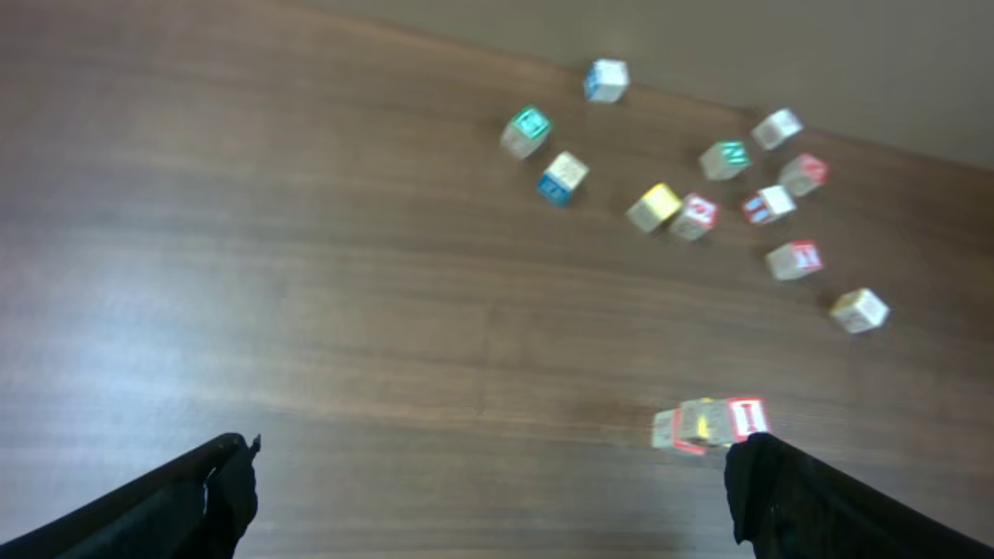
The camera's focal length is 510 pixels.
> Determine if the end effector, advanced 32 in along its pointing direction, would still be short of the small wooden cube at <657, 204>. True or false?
False.
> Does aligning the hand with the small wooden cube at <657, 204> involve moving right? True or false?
True.
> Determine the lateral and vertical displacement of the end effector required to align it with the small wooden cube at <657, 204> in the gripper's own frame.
5.8 in right, 2.8 in down.
